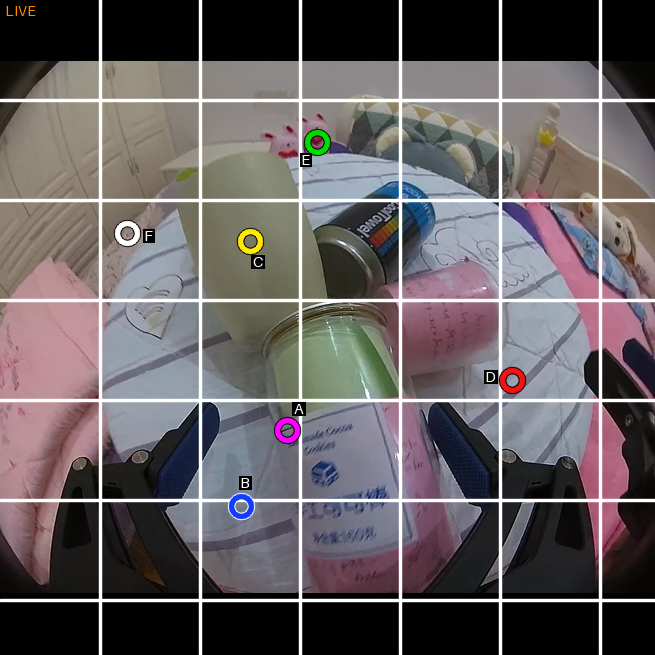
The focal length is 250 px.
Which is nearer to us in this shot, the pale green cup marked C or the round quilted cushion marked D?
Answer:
pale green cup
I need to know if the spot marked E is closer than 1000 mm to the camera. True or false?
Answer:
true
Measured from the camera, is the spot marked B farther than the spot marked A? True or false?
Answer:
true
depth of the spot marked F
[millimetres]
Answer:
943
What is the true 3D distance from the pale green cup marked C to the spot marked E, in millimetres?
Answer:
817
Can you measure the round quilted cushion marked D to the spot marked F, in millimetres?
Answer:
1492
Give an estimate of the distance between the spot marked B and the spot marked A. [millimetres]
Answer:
70
